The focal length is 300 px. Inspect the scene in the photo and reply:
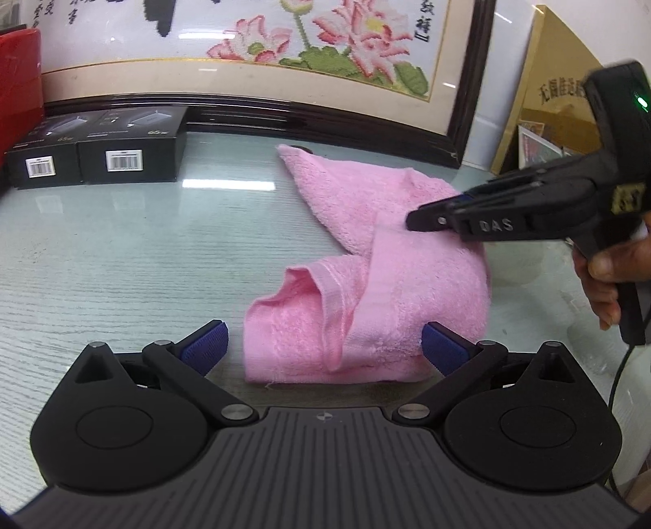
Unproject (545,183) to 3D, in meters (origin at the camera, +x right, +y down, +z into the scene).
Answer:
(0.130, -0.042, 0.144)

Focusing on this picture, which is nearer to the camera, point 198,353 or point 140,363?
point 140,363

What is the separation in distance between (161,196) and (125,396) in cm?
22.3

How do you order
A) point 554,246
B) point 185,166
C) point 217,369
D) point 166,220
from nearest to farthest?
point 217,369, point 166,220, point 185,166, point 554,246

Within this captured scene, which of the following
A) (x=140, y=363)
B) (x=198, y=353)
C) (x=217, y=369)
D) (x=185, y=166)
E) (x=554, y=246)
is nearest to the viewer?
(x=140, y=363)

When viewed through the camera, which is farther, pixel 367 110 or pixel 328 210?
pixel 367 110

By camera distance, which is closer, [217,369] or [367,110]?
[217,369]

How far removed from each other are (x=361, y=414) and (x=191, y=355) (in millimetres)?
70

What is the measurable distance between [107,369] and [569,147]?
32.97 inches

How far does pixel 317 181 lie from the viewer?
27.5cm

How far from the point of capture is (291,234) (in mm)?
242

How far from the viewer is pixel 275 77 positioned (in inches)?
13.23

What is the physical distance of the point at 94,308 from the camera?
145mm

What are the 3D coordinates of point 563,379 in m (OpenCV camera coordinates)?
(0.073, 0.039, 0.067)

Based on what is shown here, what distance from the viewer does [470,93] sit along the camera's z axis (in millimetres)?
390

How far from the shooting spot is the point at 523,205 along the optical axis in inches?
5.37

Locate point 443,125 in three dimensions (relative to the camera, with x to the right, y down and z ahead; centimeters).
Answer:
(18.0, -19.9, 42.0)

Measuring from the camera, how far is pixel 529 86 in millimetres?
423

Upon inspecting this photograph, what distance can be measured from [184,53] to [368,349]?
383 mm

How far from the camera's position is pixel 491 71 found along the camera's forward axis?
0.436m

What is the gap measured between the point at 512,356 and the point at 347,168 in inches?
10.14

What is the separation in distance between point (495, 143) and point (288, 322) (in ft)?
1.951

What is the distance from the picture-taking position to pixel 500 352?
0.085 metres
